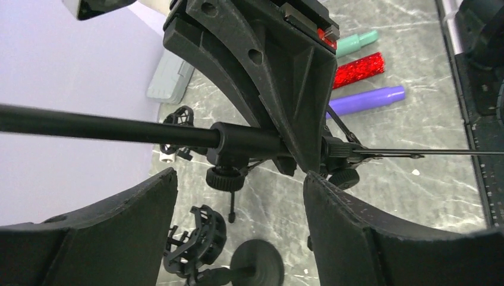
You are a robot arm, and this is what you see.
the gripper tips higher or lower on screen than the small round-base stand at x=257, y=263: higher
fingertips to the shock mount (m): 0.23
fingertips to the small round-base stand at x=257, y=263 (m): 0.38
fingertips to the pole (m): 0.07
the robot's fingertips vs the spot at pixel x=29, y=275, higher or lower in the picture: higher
